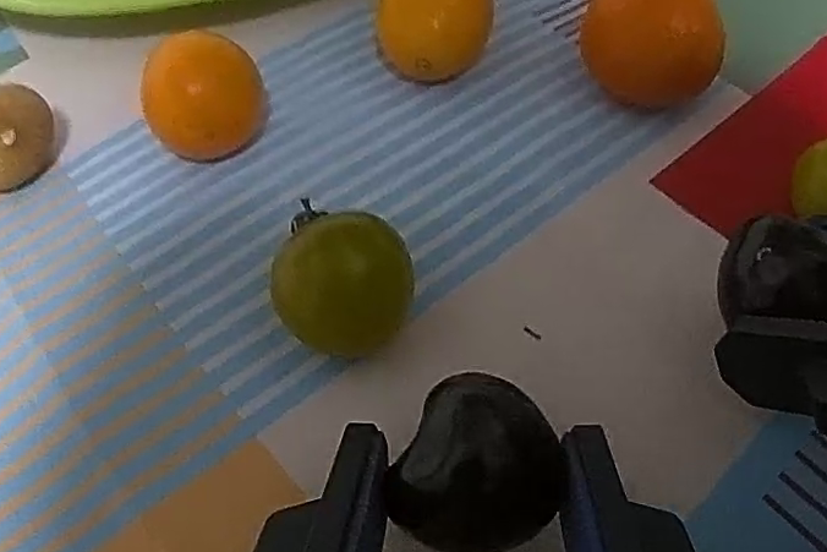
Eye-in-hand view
Would the green fruit at (x=341, y=272) make it through a 1.9 in-wide passage?
Options: Yes | No
Answer:
Yes
how far away is the dark fruit at (x=477, y=482) from the camera in this shot
Options: 4.2 in | 6.9 in
Answer:
4.2 in
Now find how far the dark fruit at (x=477, y=482) is from the green fruit at (x=341, y=272).
Options: 1.0 in | 2.0 in | 0.5 in
Answer:
2.0 in
